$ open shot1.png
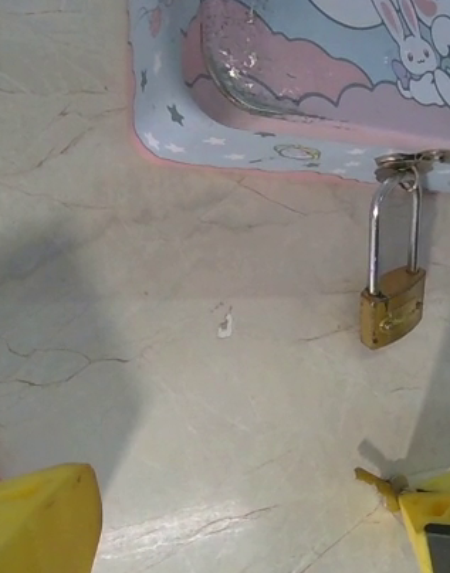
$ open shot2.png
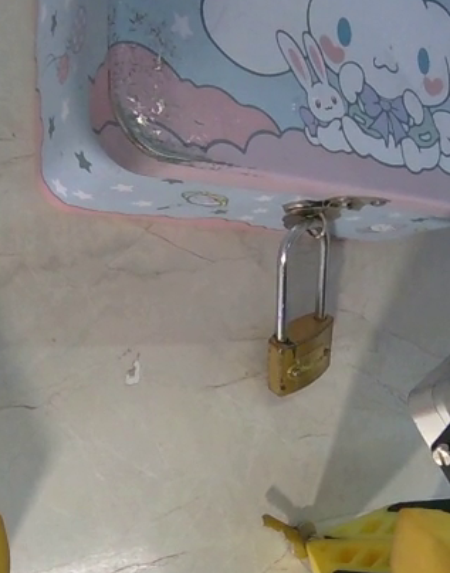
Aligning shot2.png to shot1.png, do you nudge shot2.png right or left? right
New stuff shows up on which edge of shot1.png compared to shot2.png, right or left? left
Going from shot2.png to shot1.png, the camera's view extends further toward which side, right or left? left
